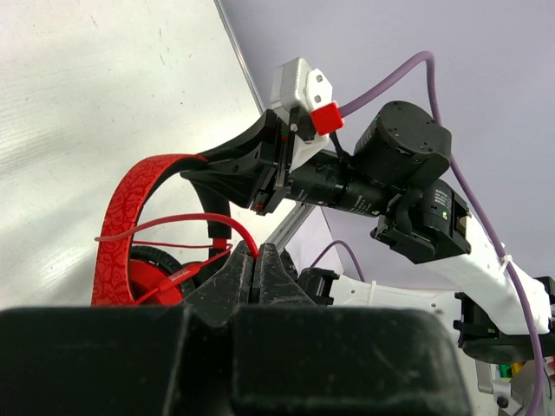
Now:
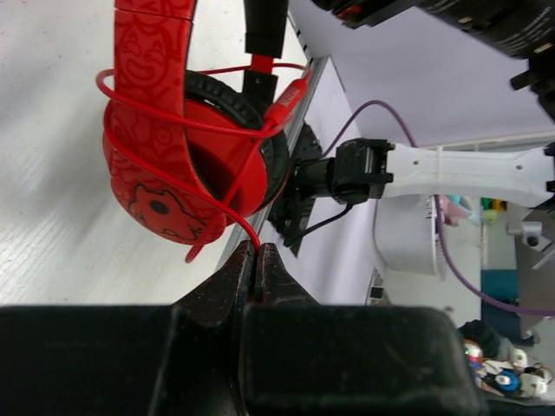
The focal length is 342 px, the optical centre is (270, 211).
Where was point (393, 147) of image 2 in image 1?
[338, 277]
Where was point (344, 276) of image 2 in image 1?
hidden
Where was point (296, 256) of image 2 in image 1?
hidden
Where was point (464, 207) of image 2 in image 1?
hidden
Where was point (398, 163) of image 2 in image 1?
[339, 290]
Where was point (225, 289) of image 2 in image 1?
on the gripper
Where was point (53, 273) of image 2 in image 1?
hidden
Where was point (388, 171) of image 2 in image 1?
[330, 295]
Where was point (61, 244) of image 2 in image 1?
[67, 294]
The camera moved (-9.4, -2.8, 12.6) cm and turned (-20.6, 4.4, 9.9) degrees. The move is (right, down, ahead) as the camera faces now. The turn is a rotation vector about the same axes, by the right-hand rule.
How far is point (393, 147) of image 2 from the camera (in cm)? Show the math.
Same point in image 1: (338, 277)
Lens distortion: small
Corrected for the turn = (338, 277) rotated by (20.6, -4.4, -9.9) degrees = (311, 143)
Disparity in x = 311 − 393 = -82 px
Pixels from centre = 311 − 270 = 41 px
Depth = (focal length × move right − pixels from centre × move ahead) / disparity = (342 × (-9.4) − 41 × 12.6) / (-82) = (-3214.8 − 516.6) / (-82) = -3731.4 / (-82) = 45.5 cm
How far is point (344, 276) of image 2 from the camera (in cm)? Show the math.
Same point in image 1: hidden, so can't triangulate
Estimated depth ≈ 73.5 cm
